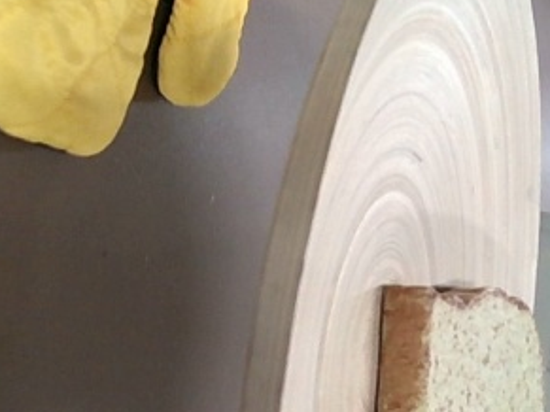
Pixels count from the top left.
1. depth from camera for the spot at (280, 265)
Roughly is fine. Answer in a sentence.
Judging by eye, the spot at (280, 265) is 12 cm from the camera.
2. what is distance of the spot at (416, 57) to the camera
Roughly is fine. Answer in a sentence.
The spot at (416, 57) has a depth from the camera of 23 cm.
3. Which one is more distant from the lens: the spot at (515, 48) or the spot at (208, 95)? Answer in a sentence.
As for the spot at (515, 48) and the spot at (208, 95), the farther away is the spot at (208, 95).
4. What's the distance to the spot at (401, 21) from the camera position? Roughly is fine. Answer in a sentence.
Along the camera's viewing axis, the spot at (401, 21) is 21 cm out.
